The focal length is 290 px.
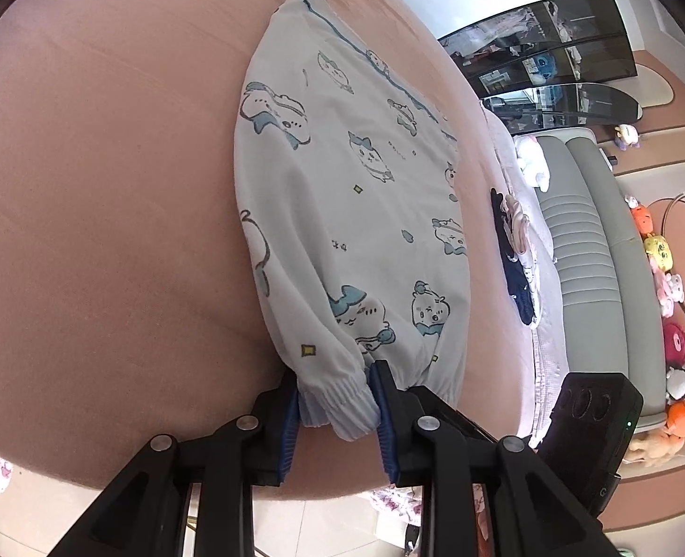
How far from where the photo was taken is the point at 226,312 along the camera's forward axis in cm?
9.9

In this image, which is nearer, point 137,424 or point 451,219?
point 137,424

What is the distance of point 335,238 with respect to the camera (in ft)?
0.460

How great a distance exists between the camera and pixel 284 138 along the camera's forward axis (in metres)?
0.119

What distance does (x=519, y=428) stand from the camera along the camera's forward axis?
414 mm

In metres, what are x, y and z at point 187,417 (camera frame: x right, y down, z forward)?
(-0.052, 0.046, 0.079)

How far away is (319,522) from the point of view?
59.5 cm

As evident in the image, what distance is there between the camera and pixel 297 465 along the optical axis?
4.16 inches

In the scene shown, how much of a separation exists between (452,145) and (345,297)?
30.7 cm

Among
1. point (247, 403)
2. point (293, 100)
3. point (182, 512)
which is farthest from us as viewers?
point (293, 100)

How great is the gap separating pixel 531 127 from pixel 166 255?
2530 millimetres

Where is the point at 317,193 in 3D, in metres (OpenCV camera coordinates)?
(-0.012, -0.042, 0.139)

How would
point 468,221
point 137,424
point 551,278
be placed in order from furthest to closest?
1. point 551,278
2. point 468,221
3. point 137,424

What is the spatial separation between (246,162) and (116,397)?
0.100m

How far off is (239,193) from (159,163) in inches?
1.40

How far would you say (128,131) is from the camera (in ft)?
0.258

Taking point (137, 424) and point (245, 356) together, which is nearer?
point (137, 424)

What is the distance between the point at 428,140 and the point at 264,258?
25.5cm

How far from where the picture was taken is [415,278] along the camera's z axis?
0.598 ft

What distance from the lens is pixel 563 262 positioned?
91.6 centimetres

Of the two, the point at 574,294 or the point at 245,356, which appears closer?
the point at 245,356

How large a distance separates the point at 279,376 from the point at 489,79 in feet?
7.675

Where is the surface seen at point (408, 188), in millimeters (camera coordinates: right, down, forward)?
(52, -70, 216)
